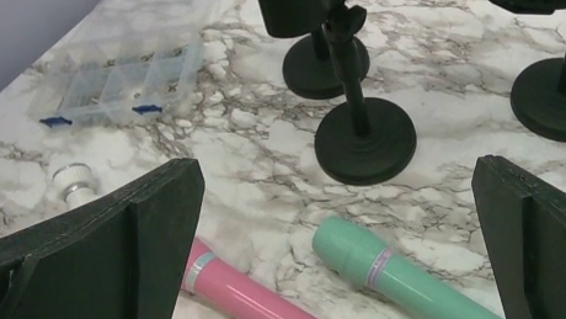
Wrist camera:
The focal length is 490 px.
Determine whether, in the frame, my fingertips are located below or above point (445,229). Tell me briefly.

The fingertips appear above point (445,229) in the frame.

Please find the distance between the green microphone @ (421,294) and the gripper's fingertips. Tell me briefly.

My estimate: 27.3 cm.

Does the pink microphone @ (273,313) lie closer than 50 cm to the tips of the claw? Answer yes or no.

Yes

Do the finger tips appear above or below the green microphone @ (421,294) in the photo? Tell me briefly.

The finger tips appear above the green microphone @ (421,294) in the photo.

